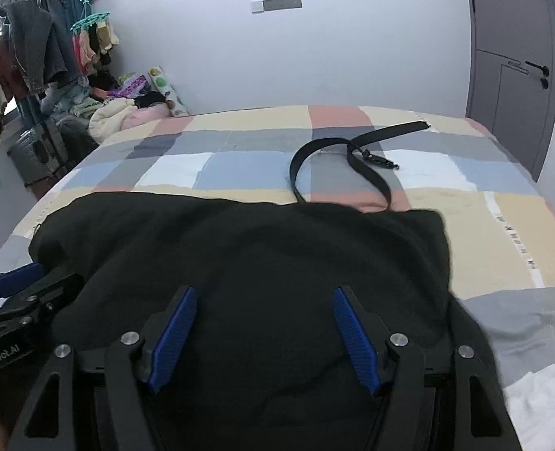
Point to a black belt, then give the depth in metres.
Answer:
(352, 156), 0.510 metres

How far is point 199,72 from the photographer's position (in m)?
1.57

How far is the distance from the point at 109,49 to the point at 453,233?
214.8cm

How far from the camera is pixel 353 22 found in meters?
1.15

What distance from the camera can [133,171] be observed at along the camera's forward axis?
0.63 metres

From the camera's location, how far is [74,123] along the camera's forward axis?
4.435 ft

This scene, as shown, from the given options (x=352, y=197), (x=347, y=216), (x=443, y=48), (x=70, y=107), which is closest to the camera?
(x=347, y=216)

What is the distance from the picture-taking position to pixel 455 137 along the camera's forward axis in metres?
0.57

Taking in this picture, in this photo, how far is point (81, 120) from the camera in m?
1.40

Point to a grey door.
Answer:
(515,50)

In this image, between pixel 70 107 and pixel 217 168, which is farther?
pixel 70 107

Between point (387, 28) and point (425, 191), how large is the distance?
1457 mm

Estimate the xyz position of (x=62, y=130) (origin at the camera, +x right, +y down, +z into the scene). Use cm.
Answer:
(-165.4, -74.7, 129.2)

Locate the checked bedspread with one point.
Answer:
(511, 216)

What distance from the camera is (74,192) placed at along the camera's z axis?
607 millimetres

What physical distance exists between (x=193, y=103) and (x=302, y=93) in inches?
34.07

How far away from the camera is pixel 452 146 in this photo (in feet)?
1.75

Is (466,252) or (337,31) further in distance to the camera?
(337,31)

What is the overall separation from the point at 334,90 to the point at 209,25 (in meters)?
1.02

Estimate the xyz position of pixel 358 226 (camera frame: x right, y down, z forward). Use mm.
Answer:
(56, 1, 168)
